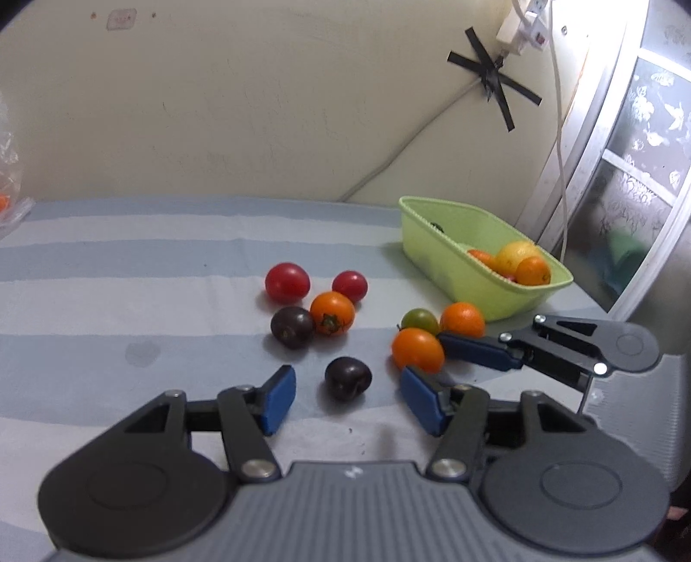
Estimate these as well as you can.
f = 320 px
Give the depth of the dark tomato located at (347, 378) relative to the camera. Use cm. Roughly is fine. 16cm
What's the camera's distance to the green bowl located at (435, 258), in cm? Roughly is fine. 29cm
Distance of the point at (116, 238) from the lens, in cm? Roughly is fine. 22cm
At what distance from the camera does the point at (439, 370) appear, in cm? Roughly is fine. 19cm
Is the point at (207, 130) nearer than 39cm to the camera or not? Yes
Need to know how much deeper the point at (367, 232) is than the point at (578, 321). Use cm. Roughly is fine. 20cm
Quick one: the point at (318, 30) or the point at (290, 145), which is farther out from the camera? The point at (290, 145)
